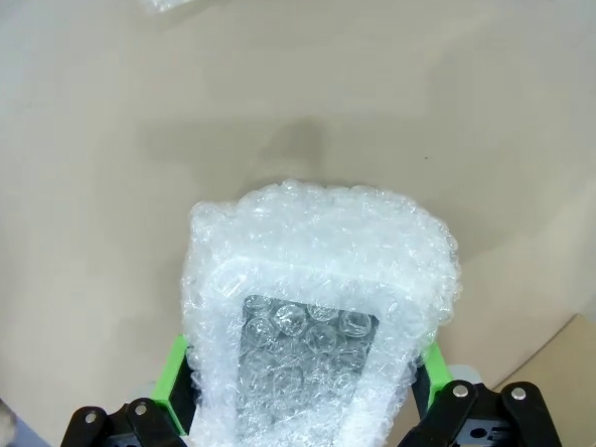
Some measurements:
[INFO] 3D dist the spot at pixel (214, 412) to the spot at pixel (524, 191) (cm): 18
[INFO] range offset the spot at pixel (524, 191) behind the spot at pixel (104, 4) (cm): 4
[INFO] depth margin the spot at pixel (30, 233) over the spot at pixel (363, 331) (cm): 5
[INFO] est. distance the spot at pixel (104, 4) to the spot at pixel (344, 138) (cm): 13
